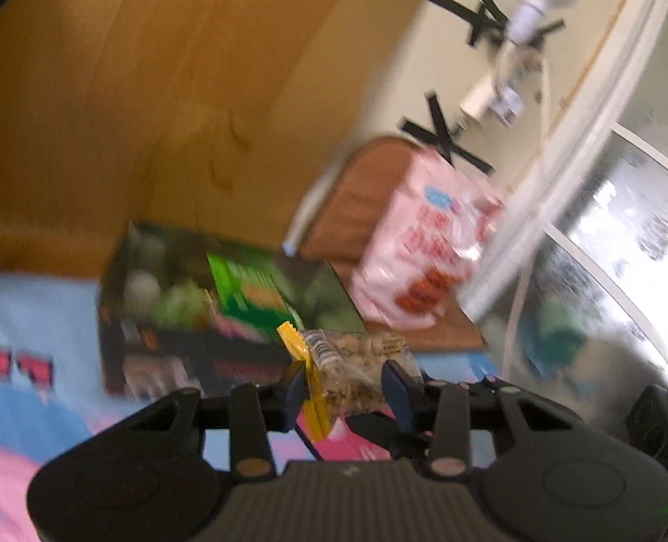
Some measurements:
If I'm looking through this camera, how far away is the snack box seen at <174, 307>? 7.7 in
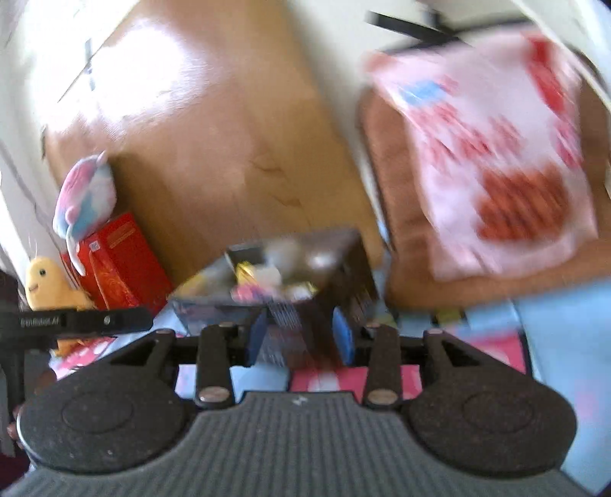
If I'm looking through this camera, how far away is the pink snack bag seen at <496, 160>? 7.4 in
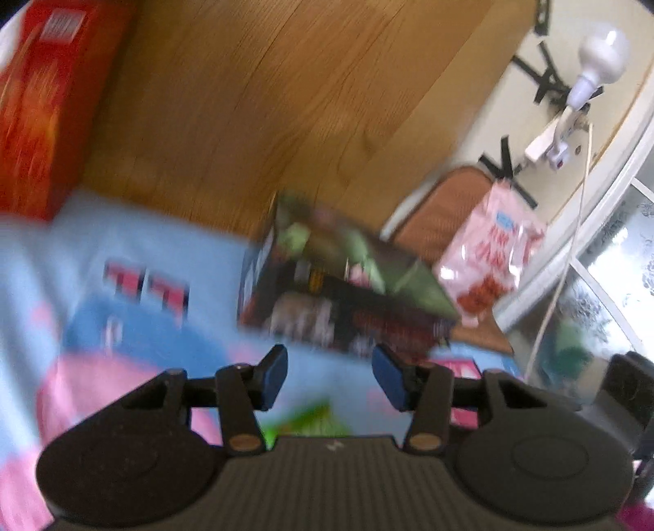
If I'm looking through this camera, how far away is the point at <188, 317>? 8.5 in
